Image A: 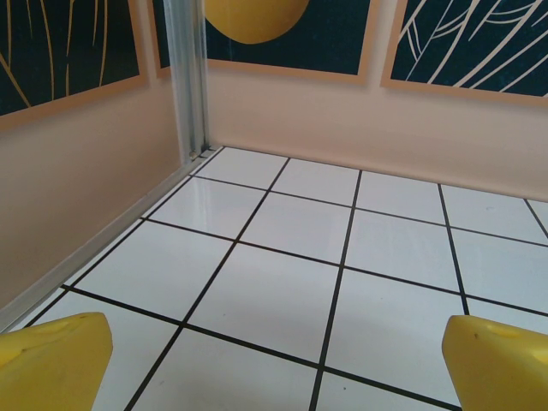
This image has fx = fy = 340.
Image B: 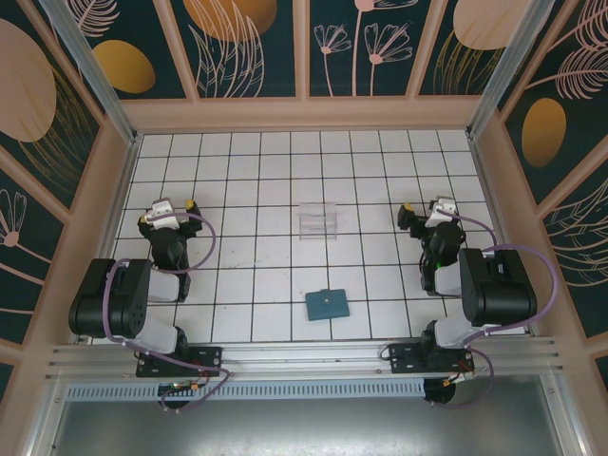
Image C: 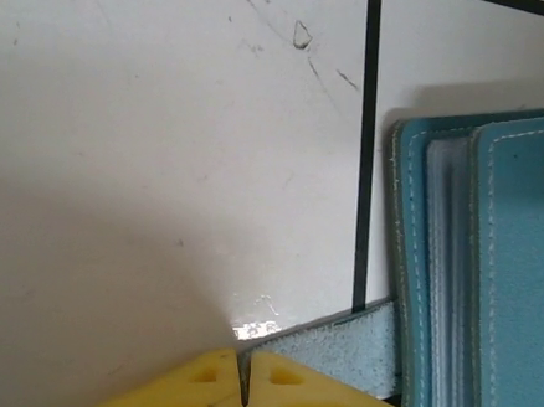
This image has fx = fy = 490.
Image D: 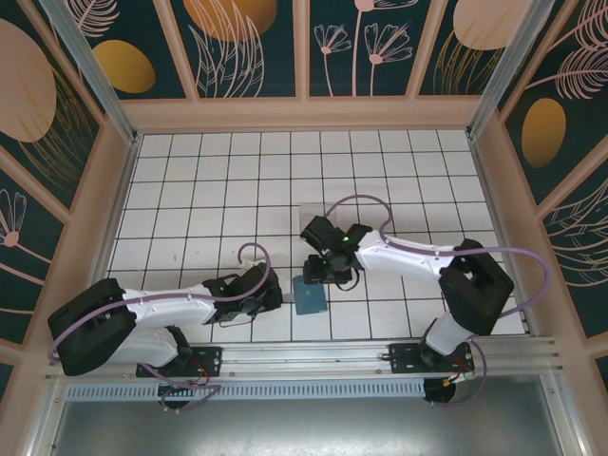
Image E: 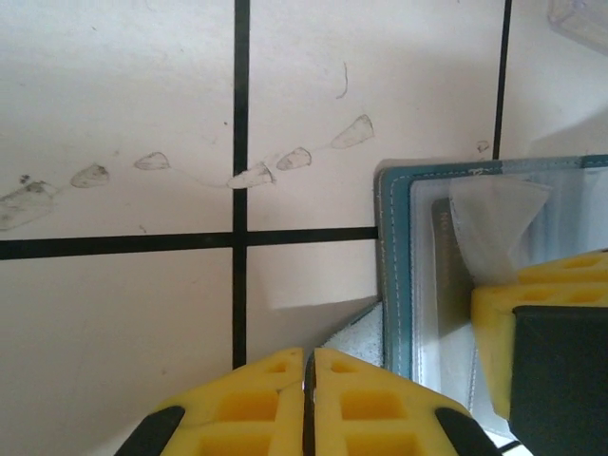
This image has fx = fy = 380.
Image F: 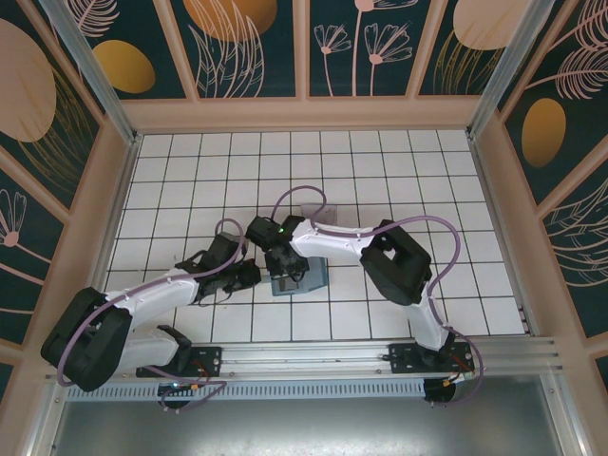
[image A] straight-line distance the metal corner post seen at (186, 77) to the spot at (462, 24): 13.8 in.
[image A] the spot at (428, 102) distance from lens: 17.0 in.
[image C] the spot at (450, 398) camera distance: 4.4 in.
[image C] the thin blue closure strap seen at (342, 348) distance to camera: 4.3 in.
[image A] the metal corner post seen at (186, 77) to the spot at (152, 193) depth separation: 2.9 in.
